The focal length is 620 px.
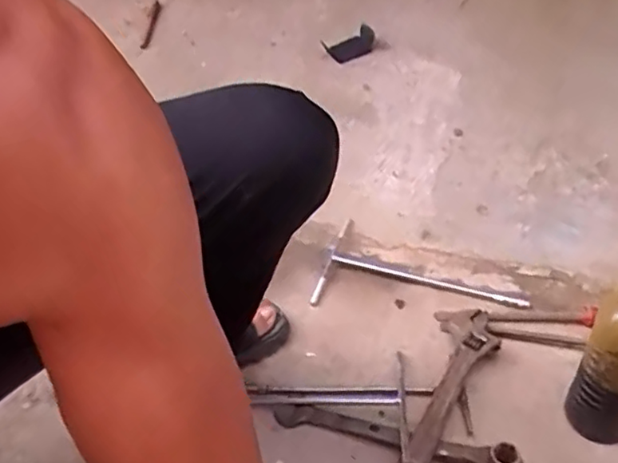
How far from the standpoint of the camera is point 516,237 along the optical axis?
3.229 feet

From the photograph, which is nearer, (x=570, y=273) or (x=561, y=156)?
(x=570, y=273)

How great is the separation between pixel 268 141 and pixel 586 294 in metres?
0.601

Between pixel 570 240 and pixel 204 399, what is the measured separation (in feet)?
2.523

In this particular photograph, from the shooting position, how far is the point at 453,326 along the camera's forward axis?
0.836 m

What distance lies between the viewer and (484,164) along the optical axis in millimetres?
1052

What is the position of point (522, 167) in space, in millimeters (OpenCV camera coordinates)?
(368, -111, 1071)

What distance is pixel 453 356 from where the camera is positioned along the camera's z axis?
81.2cm

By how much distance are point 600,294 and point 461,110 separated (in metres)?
0.406

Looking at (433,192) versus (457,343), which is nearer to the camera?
(457,343)

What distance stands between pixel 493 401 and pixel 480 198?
0.369 m

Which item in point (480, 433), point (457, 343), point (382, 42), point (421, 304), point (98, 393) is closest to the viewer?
point (98, 393)

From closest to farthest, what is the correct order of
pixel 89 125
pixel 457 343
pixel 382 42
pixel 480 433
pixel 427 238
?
pixel 89 125 → pixel 480 433 → pixel 457 343 → pixel 427 238 → pixel 382 42

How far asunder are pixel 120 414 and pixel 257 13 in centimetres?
126.9

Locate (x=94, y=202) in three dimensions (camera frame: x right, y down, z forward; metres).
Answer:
(-0.083, -0.011, 0.239)

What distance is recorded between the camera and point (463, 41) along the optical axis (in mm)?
1306

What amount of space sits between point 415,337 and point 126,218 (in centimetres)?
66.0

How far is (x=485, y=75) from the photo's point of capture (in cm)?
120.6

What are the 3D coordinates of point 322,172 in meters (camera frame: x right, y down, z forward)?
(0.012, -0.049, 0.515)

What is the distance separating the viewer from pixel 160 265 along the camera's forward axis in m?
0.275

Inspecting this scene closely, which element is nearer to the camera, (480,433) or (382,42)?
(480,433)

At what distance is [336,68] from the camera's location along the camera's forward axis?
125.5 centimetres

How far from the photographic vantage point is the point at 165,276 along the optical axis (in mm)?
280
